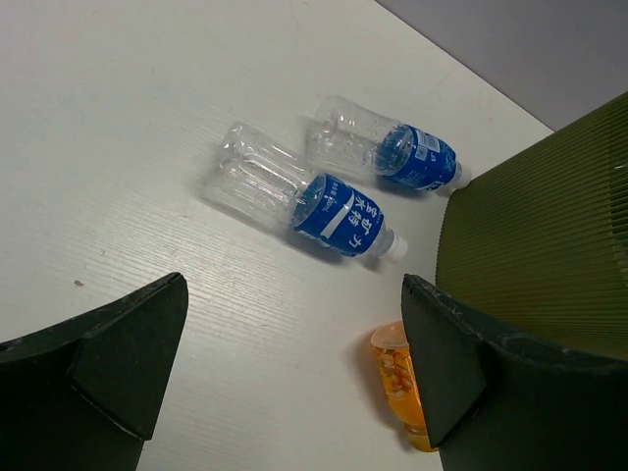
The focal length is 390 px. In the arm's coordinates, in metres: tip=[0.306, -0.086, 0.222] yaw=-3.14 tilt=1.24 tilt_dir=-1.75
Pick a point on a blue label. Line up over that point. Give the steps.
Blue label: pixel (345, 221)
Going straight down, the gripper lands at: (189, 326)
Error right in the picture ≈ 0.116 m
Error up in the picture ≈ 0.093 m
Picture right, in the arm's axes = (cos(yaw), sin(yaw)) = (cos(-3.14), sin(-3.14)) = (-1.000, -0.002)
Picture up, in the arm's axes = (-sin(yaw), cos(yaw)) = (0.002, -1.000)
Move = error right × picture right + error up × picture up = 0.116 × (-1.000, -0.002) + 0.093 × (0.002, -1.000) = (-0.116, -0.093) m
Goal = tip + move = (0.306, -0.086) + (-0.116, -0.093) = (0.190, -0.179) m
Distance to move = √((-0.116)² + (-0.093)²) = 0.149 m
Lined up to begin with (within 0.02 m)? 0.149 ≥ 0.02, so no
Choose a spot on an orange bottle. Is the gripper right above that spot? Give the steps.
Orange bottle: pixel (391, 348)
Going straight down, the gripper lands at: (189, 326)
Error right in the picture ≈ 0.167 m
Error up in the picture ≈ -0.016 m
Picture right, in the arm's axes = (cos(yaw), sin(yaw)) = (cos(-3.14), sin(-3.14)) = (-1.000, -0.002)
Picture up, in the arm's axes = (-sin(yaw), cos(yaw)) = (0.002, -1.000)
Move = error right × picture right + error up × picture up = 0.167 × (-1.000, -0.002) + (-0.016) × (0.002, -1.000) = (-0.167, 0.016) m
Goal = tip + move = (0.306, -0.086) + (-0.167, 0.016) = (0.139, -0.070) m
Distance to move = √((-0.167)² + 0.016²) = 0.168 m
Lined up (within 0.02 m)? 0.168 ≥ 0.02, so no
